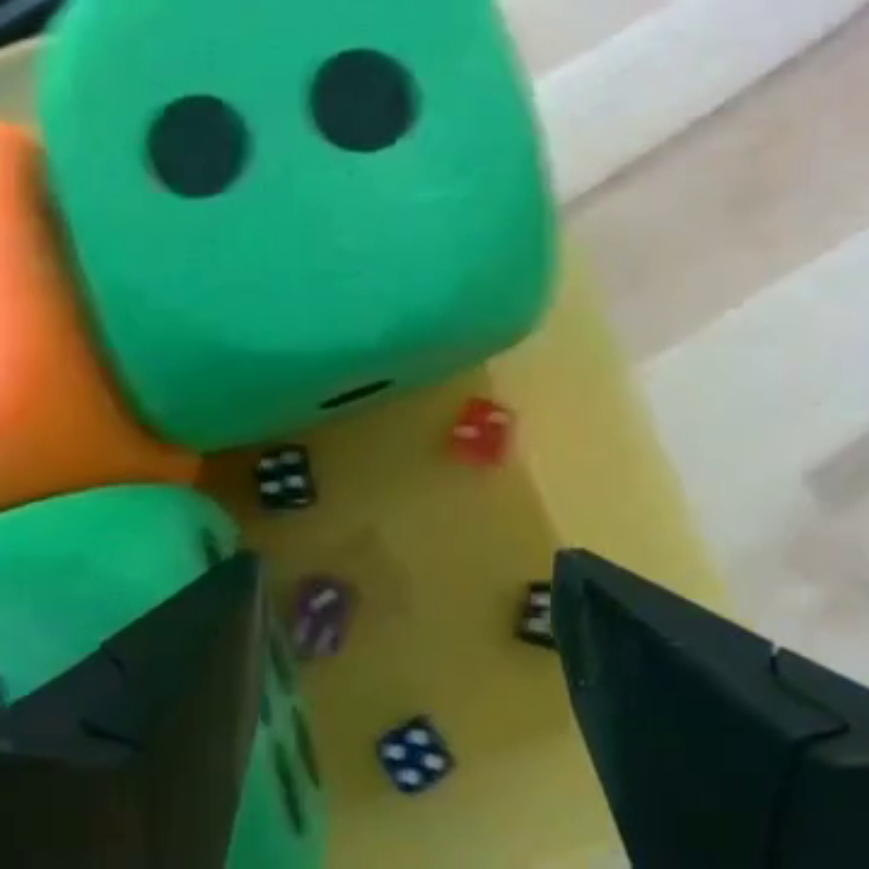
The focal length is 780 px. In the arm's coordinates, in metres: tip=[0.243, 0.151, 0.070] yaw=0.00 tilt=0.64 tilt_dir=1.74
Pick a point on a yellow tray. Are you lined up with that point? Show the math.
Yellow tray: pixel (430, 529)
Spot straight below the gripper: (432, 616)
Gap right in the image ≈ 0.000 m
Gap up in the image ≈ 0.021 m
Image right, in the arm's axes = (cos(yaw), sin(yaw)) = (cos(0.00), sin(0.00)) = (1.000, 0.000)
Image up, in the arm's axes = (-sin(yaw), cos(yaw)) = (0.000, 1.000)
Move = gap right * image right + gap up * image up = 0.000 * (1.000, 0.000) + 0.021 * (0.000, 1.000) = (0.000, 0.021) m
Target = tip + move = (0.243, 0.151) + (0.000, 0.021) = (0.243, 0.172) m
Length of the move = sqrt(0.000^2 + 0.021^2) = 0.021 m
Lined up (within 0.02 m)? 0.021 >= 0.02, so no
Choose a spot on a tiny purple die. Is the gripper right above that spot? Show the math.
Tiny purple die: pixel (324, 595)
Spot straight below the gripper: (432, 616)
Gap right in the image ≈ -0.027 m
Gap up in the image ≈ 0.005 m
Image right, in the arm's axes = (cos(yaw), sin(yaw)) = (cos(0.00), sin(0.00)) = (1.000, 0.000)
Image up, in the arm's axes = (-sin(yaw), cos(yaw)) = (0.000, 1.000)
Move = gap right * image right + gap up * image up = -0.027 * (1.000, 0.000) + 0.005 * (0.000, 1.000) = (-0.027, 0.005) m
Target = tip + move = (0.243, 0.151) + (-0.027, 0.005) = (0.216, 0.156) m
Length of the move = sqrt((-0.027)^2 + 0.005^2) = 0.027 m
Lined up (within 0.02 m)? 0.027 >= 0.02, so no
